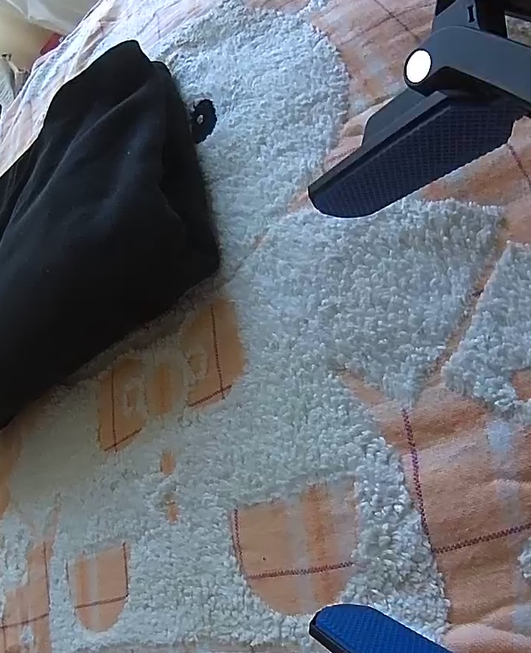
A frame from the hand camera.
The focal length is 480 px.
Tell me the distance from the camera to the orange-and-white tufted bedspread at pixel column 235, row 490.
~18.4 cm
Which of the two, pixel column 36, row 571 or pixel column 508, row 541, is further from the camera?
Pixel column 36, row 571
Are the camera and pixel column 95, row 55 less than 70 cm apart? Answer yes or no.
Yes
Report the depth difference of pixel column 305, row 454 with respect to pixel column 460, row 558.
~4.2 cm
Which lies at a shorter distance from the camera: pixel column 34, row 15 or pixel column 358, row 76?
Pixel column 358, row 76
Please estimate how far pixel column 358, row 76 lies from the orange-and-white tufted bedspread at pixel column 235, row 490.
~20.4 cm
